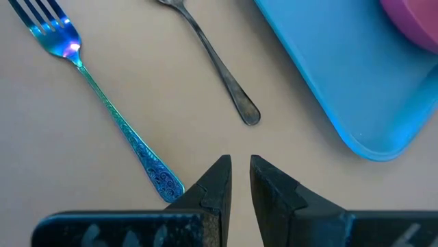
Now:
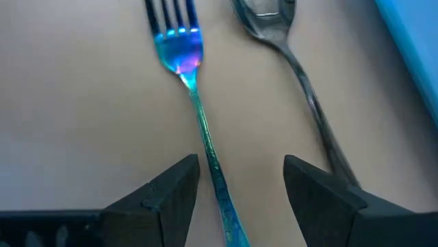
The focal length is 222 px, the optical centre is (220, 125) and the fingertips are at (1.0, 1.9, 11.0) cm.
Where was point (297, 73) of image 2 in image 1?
[195, 29]
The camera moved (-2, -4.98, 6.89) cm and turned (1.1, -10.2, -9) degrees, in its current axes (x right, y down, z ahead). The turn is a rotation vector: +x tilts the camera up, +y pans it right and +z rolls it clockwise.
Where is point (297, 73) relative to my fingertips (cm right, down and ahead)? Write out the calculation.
In image 1: (195, 29)
Lens distortion: small
Corrected for the turn = (195, 29) rotated by (-1.1, 10.2, 9) degrees = (249, 34)
Shift in x = 249 - 297 = -48 px
Pixels from centre = 249 - 220 = 29 px
Depth = (focal length × move right - pixels from centre × move ahead) / shift = (222 × (-2) - 29 × 6.89) / (-48) = (-444 - 199.81) / (-48) = -643.81 / (-48) = 13.4 cm
Right of the camera = (x - centre x) × depth / focal length = (297 - 220) × 13.4 / 222 = 4.6 cm
Down from the camera = (y - centre y) × depth / focal length = (73 - 125) × 13.4 / 222 = -3.1 cm
Offset = (right, down, depth) - fingertips = (4.6, -3.1, 13.4) - (1.0, 1.9, 11.0) = (3.6, -5.0, 2.4) cm
Between the fingers? no
